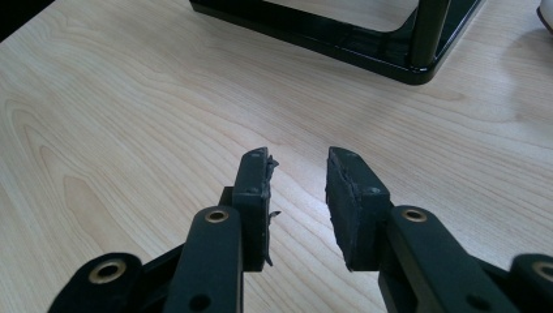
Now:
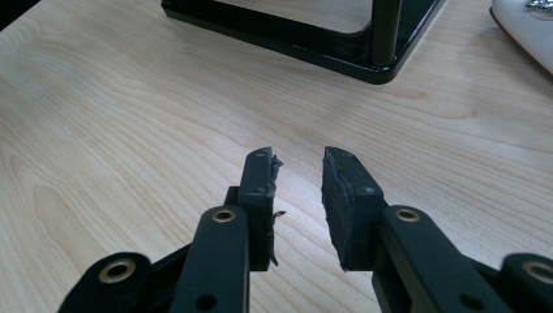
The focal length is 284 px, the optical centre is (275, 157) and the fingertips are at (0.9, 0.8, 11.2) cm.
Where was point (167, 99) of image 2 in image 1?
[196, 94]
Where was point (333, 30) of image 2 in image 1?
[369, 29]
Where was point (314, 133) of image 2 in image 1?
[349, 133]
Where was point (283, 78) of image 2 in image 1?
[316, 76]
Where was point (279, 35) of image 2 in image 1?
[312, 33]
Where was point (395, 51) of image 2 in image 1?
[436, 52]
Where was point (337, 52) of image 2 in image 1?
[372, 51]
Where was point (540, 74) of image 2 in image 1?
out of view
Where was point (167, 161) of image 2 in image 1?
[197, 156]
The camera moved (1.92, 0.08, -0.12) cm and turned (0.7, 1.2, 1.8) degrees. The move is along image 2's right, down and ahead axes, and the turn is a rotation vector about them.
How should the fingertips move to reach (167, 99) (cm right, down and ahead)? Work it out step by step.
Match in image 1: (196, 94)
Lens distortion: small
Corrected for the turn = (196, 94) rotated by (-0.7, -1.2, -1.8) degrees = (188, 100)
Shift in x = 188 - 167 = 21 px
Pixels from centre = 188 - 275 = -87 px
Depth = (focal length * move right - pixels from centre * move ahead) / shift = (284 * 1.92 - (-87) * (-0.12)) / 21 = (545.28 - 10.44) / 21 = 534.84 / 21 = 25.5 cm
Right of the camera = (x - centre x) * depth / focal length = (167 - 275) * 25.5 / 284 = -9.7 cm
Down from the camera = (y - centre y) * depth / focal length = (99 - 157) * 25.5 / 284 = -5.2 cm
From the fingertips = (right, down, depth) - fingertips = (-9.7, -5.2, 25.5) - (0.9, 0.8, 11.2) = (-10.6, -6.0, 14.3) cm
If I closed now, would that point be between the fingertips? no
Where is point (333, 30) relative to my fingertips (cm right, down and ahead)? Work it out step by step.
Match in image 1: (369, 29)
Lens distortion: small
Corrected for the turn = (369, 29) rotated by (-0.7, -1.2, -1.8) degrees = (358, 31)
Shift in x = 358 - 333 = 25 px
Pixels from centre = 358 - 275 = 83 px
Depth = (focal length * move right - pixels from centre * move ahead) / shift = (284 * 1.92 - 83 * (-0.12)) / 25 = (545.28 - (-9.96)) / 25 = 555.24 / 25 = 22.2 cm
Right of the camera = (x - centre x) * depth / focal length = (333 - 275) * 22.2 / 284 = 4.5 cm
Down from the camera = (y - centre y) * depth / focal length = (30 - 157) * 22.2 / 284 = -9.9 cm
From the fingertips = (right, down, depth) - fingertips = (4.5, -9.9, 22.2) - (0.9, 0.8, 11.2) = (3.6, -10.7, 11.0) cm
If I closed now, would that point be between the fingertips? no
